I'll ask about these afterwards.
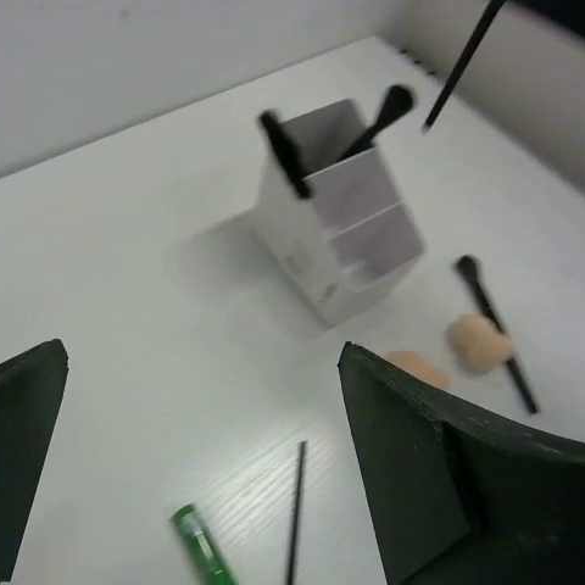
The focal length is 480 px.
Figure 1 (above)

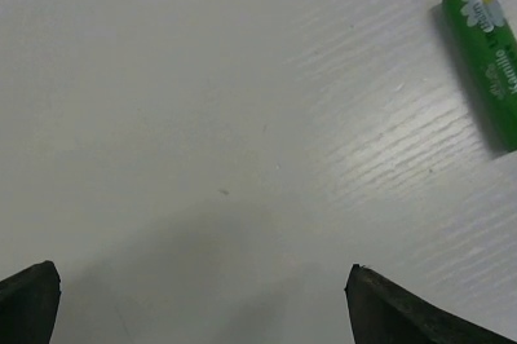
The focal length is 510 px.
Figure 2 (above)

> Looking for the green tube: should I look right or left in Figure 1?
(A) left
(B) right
A
